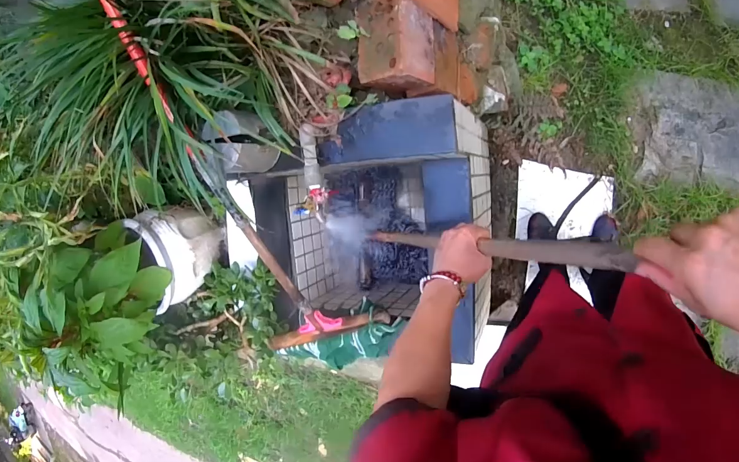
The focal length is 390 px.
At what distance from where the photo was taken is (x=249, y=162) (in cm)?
78.7

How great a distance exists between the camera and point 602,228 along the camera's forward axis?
1213 mm

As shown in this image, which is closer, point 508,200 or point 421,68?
point 421,68

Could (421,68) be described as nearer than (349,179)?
Yes

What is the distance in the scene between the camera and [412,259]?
128.5 cm

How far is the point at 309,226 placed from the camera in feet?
4.011

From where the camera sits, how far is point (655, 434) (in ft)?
0.549

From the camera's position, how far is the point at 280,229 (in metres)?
1.134

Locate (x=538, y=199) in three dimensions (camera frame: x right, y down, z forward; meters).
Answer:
(0.582, -0.118, 1.245)

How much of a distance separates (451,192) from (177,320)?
2.963ft

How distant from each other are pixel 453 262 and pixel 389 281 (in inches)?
30.41

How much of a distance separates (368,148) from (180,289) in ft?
2.116

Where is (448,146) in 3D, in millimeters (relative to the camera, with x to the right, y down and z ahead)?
(149, -162, 712)

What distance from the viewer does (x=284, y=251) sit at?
1126mm

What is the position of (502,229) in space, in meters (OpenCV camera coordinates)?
(0.457, -0.009, 1.277)

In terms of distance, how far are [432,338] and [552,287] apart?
0.284m

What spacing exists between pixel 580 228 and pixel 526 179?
26.0 centimetres

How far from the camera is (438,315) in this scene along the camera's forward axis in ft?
1.505

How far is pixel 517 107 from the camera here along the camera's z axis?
1.046 m

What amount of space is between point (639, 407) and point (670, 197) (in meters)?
1.334
